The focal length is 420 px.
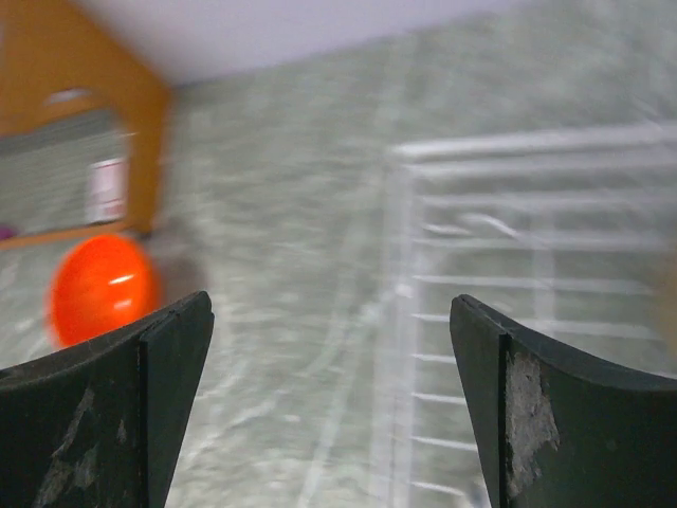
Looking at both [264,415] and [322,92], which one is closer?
[264,415]

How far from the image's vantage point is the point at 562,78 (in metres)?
0.344

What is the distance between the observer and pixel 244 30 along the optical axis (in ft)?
1.343

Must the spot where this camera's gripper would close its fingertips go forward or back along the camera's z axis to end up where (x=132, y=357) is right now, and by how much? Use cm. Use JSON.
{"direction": "back", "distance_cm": 6.0}

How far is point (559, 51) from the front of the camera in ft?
1.154

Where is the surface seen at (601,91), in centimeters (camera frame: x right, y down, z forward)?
(20.6, -12.8, 33.2)

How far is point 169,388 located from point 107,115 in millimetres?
511

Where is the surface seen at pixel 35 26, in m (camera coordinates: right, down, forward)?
(-0.254, -0.183, 0.336)

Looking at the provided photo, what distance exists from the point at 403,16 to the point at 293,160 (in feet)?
0.563

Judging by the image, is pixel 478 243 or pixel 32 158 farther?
pixel 32 158

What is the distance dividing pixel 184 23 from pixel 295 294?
11.22 inches

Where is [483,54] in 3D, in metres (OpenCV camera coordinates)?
(0.124, -0.178, 0.373)

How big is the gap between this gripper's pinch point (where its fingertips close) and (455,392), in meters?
0.203

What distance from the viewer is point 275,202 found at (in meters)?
0.404

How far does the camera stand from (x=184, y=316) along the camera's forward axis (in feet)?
0.394

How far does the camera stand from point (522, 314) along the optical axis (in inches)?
12.18

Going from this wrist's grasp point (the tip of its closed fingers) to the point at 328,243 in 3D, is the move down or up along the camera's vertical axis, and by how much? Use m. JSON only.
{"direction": "up", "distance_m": 0.023}

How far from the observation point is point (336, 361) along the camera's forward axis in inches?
13.60

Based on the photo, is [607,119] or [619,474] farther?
[607,119]

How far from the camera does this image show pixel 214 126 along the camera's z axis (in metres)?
0.455

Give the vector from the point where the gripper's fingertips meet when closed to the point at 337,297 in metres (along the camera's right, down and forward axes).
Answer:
(-0.004, 0.024, 0.210)

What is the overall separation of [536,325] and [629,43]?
243 mm

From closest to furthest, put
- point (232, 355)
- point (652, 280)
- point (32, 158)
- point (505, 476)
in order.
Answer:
point (505, 476) < point (652, 280) < point (232, 355) < point (32, 158)

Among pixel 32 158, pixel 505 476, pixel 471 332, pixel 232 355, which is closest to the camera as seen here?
pixel 505 476

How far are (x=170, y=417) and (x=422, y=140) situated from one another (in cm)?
31.9

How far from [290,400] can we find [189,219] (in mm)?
214

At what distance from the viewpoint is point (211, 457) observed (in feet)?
1.181
